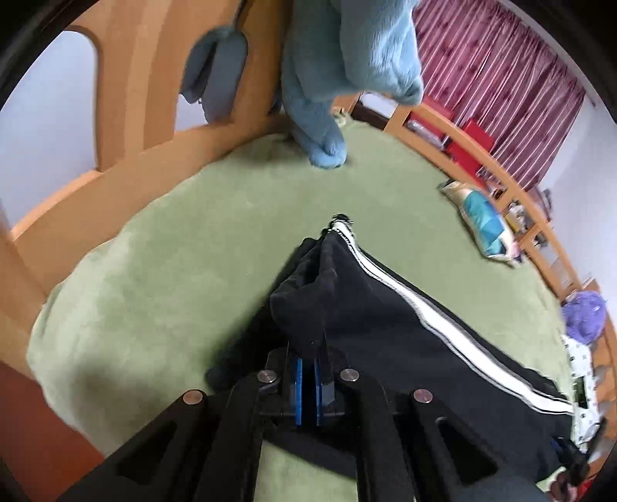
Is the surface at 401,403 nearer to the camera than the surface at 273,136, or the other way round?
surface at 401,403
Which has the larger depth value, the surface at 448,124 or the surface at 272,223?
surface at 448,124
What's the range from the camera to the surface at 224,130 (cm)?
33.6
Which one's further back, the surface at 151,104 or the surface at 258,394?
surface at 151,104
